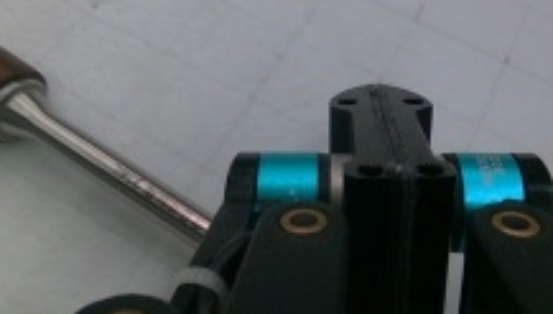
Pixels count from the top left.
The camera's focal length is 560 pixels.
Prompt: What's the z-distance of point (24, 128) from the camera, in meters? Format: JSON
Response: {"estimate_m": 0.119}

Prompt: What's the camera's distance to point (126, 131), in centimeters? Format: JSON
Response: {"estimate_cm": 12.6}

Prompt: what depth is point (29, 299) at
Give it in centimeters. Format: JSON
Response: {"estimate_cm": 11.2}

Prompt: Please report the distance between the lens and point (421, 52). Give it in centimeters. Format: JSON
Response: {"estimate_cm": 13.3}

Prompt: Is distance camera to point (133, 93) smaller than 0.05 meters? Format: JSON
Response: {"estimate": false}

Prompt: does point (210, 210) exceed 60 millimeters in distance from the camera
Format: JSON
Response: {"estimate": true}

